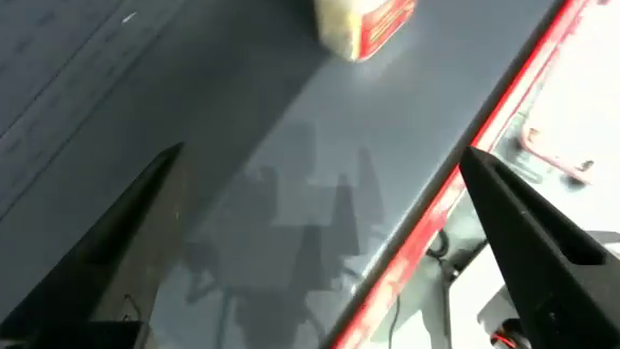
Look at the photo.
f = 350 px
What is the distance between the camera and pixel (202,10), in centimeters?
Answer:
It's about 35.9 cm away.
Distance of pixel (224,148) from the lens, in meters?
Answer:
The depth is 0.317 m.
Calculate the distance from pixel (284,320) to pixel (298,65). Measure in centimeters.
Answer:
Roughly 22.1 cm.
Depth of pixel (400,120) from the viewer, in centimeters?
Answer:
Maybe 29.9 cm.
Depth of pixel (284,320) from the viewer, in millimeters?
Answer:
Estimated at 271 mm.
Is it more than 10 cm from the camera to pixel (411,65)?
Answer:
Yes.
